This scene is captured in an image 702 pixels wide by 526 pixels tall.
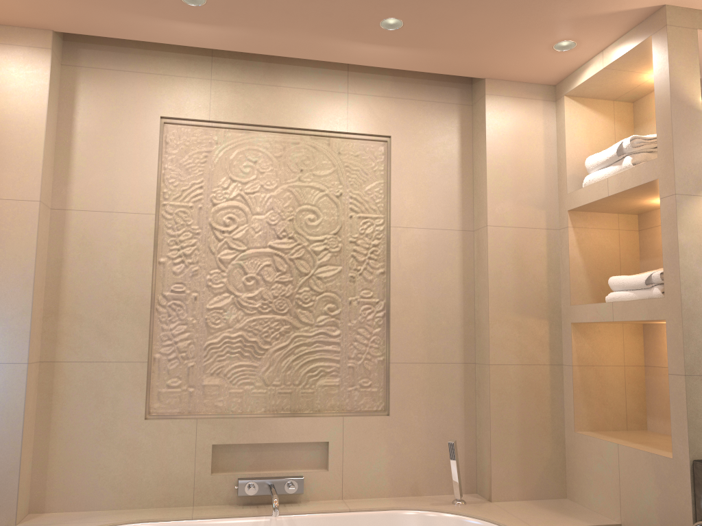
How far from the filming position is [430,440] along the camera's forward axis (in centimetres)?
281

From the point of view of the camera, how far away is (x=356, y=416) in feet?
9.07

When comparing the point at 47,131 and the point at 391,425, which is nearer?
the point at 47,131

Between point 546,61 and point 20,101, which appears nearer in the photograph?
point 20,101

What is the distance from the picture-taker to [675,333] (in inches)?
84.5

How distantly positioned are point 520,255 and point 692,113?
927 mm

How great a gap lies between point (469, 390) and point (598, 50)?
1626 millimetres

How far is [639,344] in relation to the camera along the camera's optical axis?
285 cm

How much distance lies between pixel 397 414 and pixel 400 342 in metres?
0.33

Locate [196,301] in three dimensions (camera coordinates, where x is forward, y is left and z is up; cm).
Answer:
(268, 68, -17)

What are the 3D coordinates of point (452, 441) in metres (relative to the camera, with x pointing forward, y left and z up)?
(2.62, -0.44, -0.77)

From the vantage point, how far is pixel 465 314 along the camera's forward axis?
292 cm

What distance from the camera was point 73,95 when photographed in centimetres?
264

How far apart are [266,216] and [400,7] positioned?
1066 mm

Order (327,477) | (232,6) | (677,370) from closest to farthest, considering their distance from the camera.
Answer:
(677,370) → (232,6) → (327,477)

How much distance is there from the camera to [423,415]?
2815 mm

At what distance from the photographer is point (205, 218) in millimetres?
2733

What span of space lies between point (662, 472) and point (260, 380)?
1.62 meters

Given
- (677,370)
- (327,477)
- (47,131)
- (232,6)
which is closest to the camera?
(677,370)

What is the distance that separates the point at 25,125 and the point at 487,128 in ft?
6.60

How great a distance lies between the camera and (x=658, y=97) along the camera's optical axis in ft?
7.47

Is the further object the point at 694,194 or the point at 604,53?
the point at 604,53

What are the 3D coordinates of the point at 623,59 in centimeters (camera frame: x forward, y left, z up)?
(253, -113, 85)
